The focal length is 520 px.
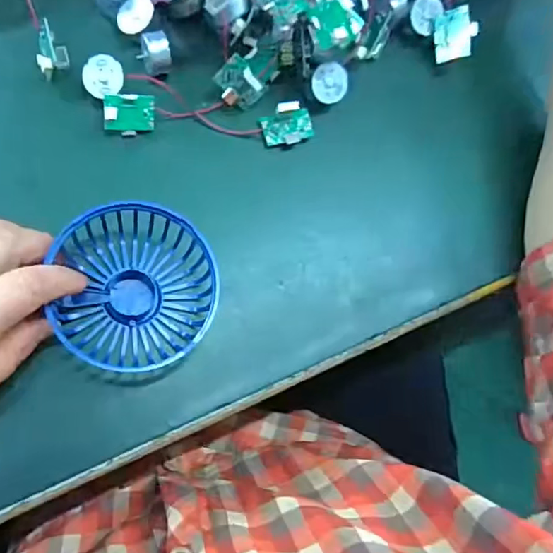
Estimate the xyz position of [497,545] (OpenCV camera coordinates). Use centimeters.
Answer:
(9.1, 11.6, 23.7)

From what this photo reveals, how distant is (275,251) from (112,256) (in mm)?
99

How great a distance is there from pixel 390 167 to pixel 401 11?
98 mm

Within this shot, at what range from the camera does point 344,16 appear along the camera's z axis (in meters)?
0.315

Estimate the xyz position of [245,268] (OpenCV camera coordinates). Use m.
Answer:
(-0.022, -0.004, 0.316)

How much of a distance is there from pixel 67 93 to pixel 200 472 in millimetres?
276

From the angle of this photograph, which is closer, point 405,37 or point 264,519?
point 264,519

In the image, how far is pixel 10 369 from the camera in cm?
24.0

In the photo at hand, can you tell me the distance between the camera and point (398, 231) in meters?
0.346

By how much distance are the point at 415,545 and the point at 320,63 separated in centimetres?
27.8

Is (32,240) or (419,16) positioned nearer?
(32,240)

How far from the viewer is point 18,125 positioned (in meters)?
0.305

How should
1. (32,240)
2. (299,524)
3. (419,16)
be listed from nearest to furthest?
(32,240), (299,524), (419,16)

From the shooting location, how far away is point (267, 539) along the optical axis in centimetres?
28.2

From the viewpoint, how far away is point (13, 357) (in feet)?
0.782

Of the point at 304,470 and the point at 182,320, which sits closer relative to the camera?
the point at 182,320

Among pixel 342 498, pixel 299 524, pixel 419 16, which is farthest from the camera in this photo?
pixel 419 16

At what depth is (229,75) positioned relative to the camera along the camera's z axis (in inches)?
12.63

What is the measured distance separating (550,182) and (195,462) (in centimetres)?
29.6

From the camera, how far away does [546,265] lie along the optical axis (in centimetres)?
32.7

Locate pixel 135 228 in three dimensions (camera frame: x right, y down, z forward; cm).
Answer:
(-8.4, -2.7, 29.1)

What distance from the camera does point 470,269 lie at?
339 mm

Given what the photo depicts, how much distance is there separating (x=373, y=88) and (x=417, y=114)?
1.33 inches
